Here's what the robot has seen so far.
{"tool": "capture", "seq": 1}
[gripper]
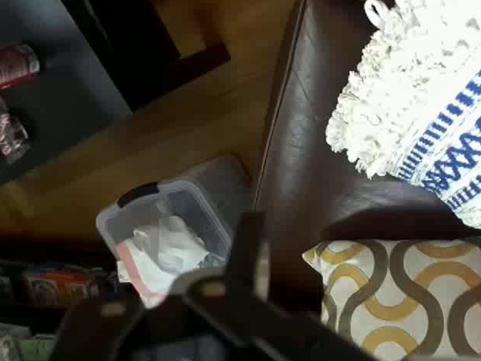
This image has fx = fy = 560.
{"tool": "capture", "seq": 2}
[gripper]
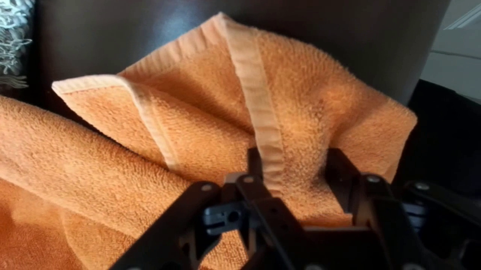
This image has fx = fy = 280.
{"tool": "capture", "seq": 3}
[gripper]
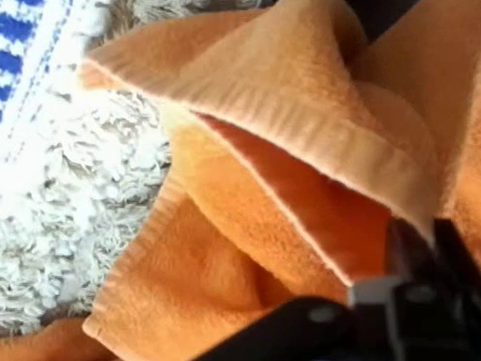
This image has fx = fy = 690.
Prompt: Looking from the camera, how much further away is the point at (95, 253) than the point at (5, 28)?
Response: 0.13m.

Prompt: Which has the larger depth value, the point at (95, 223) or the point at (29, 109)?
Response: The point at (95, 223).

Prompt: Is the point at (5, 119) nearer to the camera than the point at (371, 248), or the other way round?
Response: The point at (371, 248).

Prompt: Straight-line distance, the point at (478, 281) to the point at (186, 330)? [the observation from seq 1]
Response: 0.77m.

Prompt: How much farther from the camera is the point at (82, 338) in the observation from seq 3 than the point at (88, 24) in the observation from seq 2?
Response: 0.27m.

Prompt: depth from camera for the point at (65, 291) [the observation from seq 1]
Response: 1.77m.

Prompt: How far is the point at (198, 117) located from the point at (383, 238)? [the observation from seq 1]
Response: 0.77m.

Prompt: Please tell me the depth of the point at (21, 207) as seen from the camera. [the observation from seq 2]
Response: 0.27m.

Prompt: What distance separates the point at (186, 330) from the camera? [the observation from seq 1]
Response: 0.11m.

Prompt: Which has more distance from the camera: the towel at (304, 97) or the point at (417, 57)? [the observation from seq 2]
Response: The point at (417, 57).

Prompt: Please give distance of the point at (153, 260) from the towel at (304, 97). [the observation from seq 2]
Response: 0.11m.

